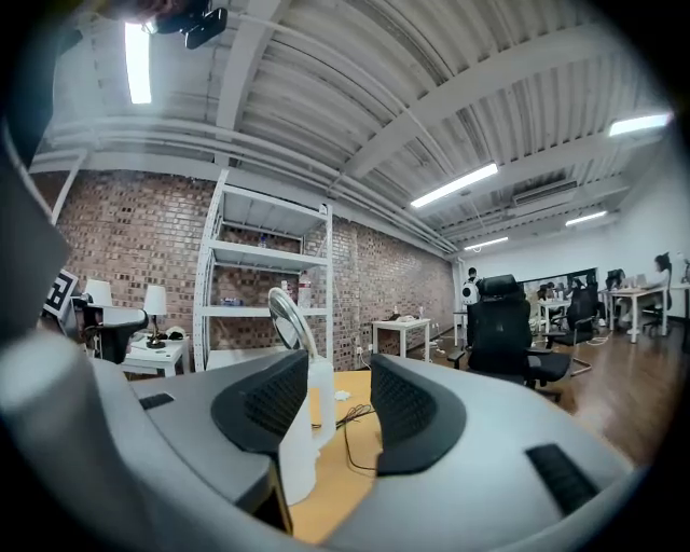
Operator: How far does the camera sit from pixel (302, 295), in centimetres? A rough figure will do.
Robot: Approximately 135 centimetres.
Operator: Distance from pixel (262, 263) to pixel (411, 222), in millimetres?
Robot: It comes to 2770 millimetres.
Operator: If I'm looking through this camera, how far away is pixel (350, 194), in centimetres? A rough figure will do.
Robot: It's roughly 210 centimetres from the lens.
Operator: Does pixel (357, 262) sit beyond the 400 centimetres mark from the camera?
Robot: Nope
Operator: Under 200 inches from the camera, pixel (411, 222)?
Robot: Yep
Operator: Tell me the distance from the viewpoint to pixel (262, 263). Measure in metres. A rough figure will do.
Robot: 1.45 metres from the camera.
